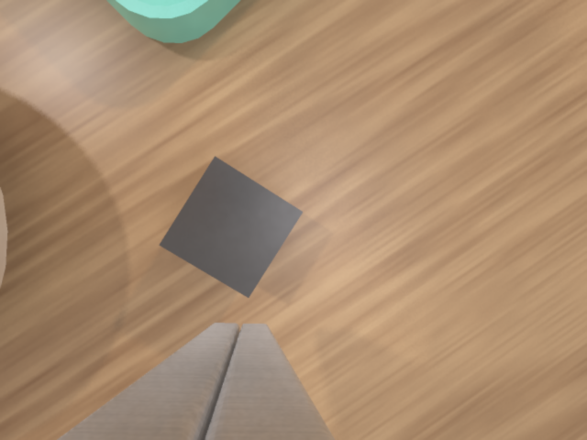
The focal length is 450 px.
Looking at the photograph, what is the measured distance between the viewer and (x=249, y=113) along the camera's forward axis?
167 mm

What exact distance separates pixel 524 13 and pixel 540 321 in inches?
4.91

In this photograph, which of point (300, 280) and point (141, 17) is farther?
point (300, 280)

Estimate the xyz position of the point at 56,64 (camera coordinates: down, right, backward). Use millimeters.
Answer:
(-55, -84, -158)

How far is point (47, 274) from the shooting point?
0.537ft

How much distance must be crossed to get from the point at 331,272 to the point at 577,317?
108 mm

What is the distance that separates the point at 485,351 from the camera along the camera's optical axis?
0.607 ft

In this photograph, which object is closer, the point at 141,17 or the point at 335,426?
the point at 141,17

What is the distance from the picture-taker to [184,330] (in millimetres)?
171

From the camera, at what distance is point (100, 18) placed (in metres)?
0.159

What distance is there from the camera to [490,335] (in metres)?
0.185

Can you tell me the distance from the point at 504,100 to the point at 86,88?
0.522 ft

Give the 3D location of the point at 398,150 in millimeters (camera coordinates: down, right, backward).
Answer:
(-27, 41, -174)

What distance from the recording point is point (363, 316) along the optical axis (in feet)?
0.584

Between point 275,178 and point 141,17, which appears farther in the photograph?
point 275,178

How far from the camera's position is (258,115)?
167 millimetres
